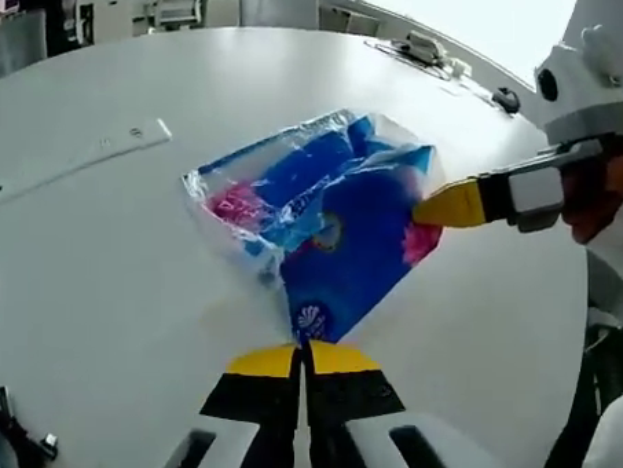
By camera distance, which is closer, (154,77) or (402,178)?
(402,178)

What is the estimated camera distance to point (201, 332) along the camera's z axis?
0.593 feet

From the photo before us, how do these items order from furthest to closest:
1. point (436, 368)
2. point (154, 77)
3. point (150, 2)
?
1. point (150, 2)
2. point (154, 77)
3. point (436, 368)

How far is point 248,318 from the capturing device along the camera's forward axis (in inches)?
7.78

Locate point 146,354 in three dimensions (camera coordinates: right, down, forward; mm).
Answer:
(-108, 82, 158)

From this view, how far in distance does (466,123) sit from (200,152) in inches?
26.24

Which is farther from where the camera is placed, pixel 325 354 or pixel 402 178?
pixel 402 178

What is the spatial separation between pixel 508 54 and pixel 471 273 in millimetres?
2046

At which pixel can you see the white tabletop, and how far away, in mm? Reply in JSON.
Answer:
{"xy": [102, 259], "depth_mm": 189}

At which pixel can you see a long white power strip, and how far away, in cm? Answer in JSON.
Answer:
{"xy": [68, 156], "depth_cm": 24.2}

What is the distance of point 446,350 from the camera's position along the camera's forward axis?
0.22 m

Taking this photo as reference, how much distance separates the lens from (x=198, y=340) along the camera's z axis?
0.18m

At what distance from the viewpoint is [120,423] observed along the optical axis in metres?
0.12

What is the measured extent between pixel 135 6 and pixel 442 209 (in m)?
3.34

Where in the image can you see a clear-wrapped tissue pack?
(322, 218)

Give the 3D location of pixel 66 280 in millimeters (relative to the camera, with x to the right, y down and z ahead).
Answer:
(-191, 41, 166)

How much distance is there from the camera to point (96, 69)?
0.40 metres

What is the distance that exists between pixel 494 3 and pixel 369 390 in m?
2.34

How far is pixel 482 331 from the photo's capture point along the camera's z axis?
0.24 meters

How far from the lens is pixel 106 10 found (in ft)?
4.97
